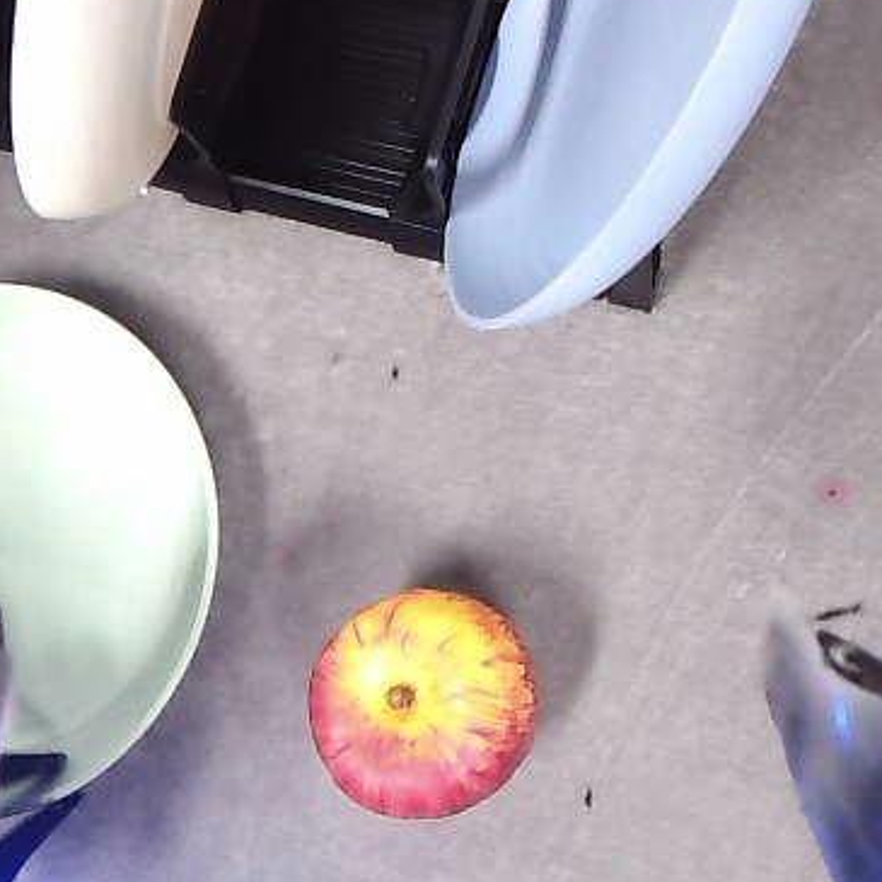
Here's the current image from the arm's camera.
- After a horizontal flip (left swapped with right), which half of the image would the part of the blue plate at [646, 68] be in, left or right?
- left
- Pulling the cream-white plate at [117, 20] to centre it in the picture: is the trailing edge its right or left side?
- left
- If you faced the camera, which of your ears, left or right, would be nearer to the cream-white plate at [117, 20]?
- right
